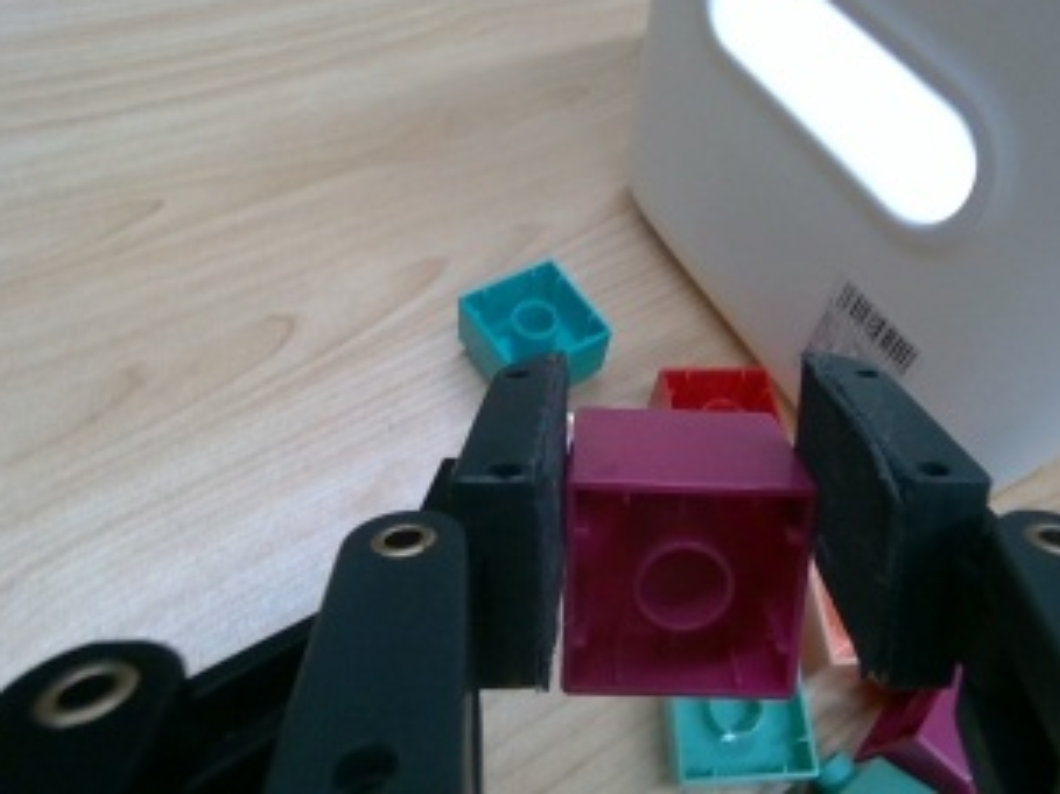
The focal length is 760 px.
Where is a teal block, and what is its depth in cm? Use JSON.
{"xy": [530, 316], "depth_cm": 21.7}
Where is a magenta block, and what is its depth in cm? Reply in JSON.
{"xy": [704, 596], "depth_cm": 8.5}
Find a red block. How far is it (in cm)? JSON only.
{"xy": [725, 390], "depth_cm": 21.3}
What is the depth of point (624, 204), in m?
0.276
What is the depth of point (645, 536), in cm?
8.4
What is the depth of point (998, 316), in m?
0.152
